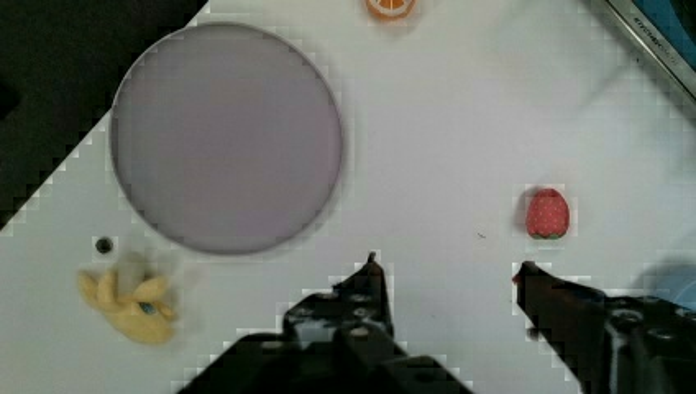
The lilac plate at pixel column 225, row 137 is roughly 236 mm across.
Judging by eye, the red strawberry at pixel column 547, row 214 is 539 mm from the camera.
